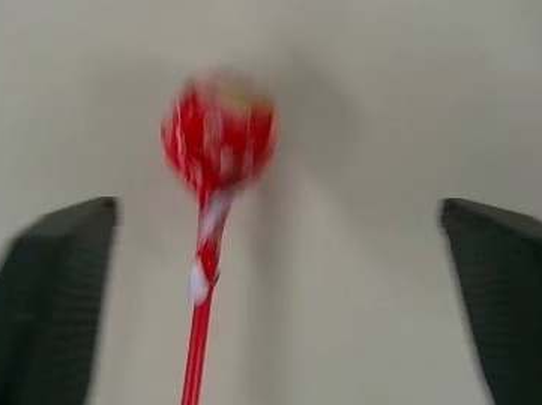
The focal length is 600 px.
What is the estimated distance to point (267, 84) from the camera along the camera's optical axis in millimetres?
140

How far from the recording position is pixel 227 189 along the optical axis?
4.91 inches

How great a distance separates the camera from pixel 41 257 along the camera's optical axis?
74mm

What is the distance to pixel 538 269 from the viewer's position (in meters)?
0.076

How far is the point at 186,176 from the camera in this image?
125mm

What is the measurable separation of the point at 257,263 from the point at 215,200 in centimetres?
2.4

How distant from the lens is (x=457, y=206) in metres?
0.103

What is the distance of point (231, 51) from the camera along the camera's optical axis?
13.9 centimetres

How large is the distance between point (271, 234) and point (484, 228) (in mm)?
61

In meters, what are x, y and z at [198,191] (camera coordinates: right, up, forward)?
(-0.015, 0.003, 0.125)

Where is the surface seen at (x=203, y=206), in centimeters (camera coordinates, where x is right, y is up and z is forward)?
(-1.4, -0.1, 12.5)

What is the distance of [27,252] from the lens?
74 mm

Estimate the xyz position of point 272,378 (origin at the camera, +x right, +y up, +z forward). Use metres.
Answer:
(0.000, -0.040, 0.138)

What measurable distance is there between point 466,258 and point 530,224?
1.5 centimetres

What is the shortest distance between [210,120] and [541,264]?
0.231 ft

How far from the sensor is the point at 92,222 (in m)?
0.088
